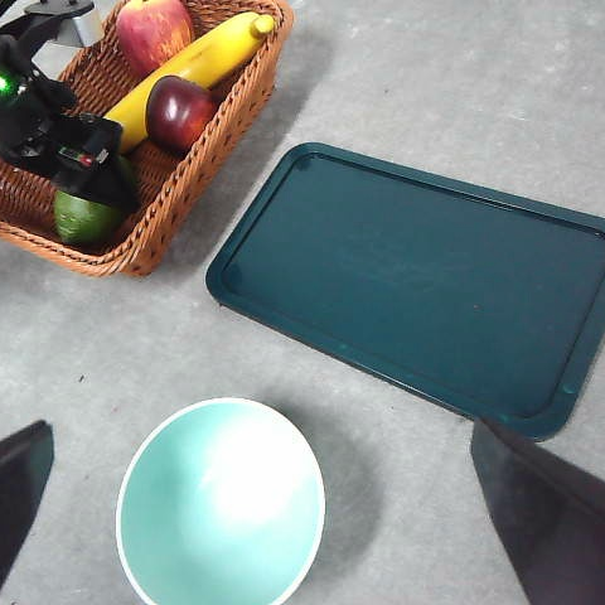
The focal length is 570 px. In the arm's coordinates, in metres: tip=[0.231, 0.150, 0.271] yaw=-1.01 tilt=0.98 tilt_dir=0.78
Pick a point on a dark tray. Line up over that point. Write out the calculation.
Dark tray: pixel (422, 277)
Spot straight below the gripper: (396, 584)
Error right in the image ≈ 0.045 m
Error up in the image ≈ 0.192 m
Image right, in the arm's axes = (cos(yaw), sin(yaw)) = (cos(-1.01), sin(-1.01)) = (0.532, -0.847)
Image up, in the arm's axes = (-sin(yaw), cos(yaw)) = (0.847, 0.532)
Move = error right * image right + error up * image up = 0.045 * (0.532, -0.847) + 0.192 * (0.847, 0.532) = (0.187, 0.064) m
Target = tip + move = (0.231, 0.150) + (0.187, 0.064) = (0.418, 0.214) m
Distance to move = sqrt(0.187^2 + 0.064^2) = 0.198 m
Lined up before moving (within 0.02 m)? 0.198 >= 0.02, so no
